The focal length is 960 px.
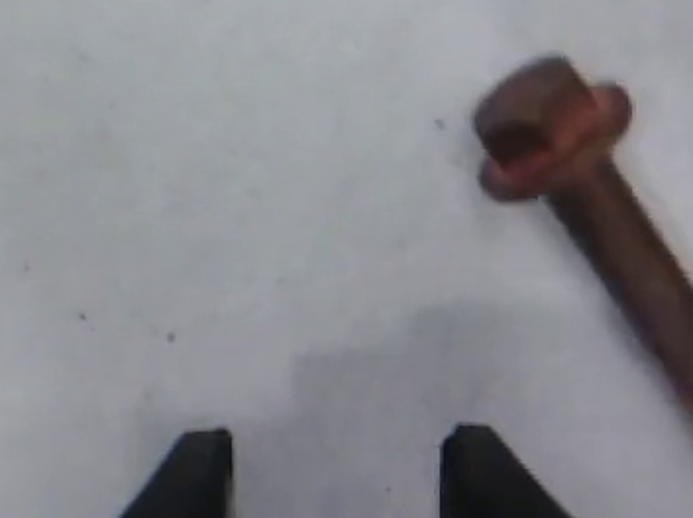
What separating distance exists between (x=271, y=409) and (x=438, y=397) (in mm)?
27

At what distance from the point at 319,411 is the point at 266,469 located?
0.048 ft

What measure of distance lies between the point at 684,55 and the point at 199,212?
7.1 centimetres

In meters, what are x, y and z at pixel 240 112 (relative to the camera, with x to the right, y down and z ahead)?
(-0.015, -0.021, 0.134)

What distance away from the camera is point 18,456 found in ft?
0.53

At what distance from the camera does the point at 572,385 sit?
151 mm

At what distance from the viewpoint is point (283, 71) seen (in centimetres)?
13.1

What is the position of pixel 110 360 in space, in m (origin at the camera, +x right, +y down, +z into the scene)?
(-0.037, 0.016, 0.152)

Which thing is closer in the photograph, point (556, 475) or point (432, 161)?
point (432, 161)

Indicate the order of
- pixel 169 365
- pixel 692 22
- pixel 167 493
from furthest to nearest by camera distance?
1. pixel 169 365
2. pixel 692 22
3. pixel 167 493

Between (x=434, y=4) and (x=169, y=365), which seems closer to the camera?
(x=434, y=4)

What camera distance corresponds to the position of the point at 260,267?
0.475ft

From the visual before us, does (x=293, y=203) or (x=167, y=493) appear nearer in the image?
(x=167, y=493)

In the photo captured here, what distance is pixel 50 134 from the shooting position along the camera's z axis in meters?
0.14

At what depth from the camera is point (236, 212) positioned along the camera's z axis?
141 mm

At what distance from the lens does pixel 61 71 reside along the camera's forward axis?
13.3cm

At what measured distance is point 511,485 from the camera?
9.6 centimetres

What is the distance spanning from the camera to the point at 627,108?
12.6 centimetres

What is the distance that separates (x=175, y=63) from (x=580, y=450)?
8.7 centimetres

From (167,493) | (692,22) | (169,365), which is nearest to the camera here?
(167,493)

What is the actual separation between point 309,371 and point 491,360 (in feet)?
0.09

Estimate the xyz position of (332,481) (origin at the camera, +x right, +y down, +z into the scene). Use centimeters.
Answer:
(-0.2, 3.7, 16.1)

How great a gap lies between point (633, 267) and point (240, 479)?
7.4cm
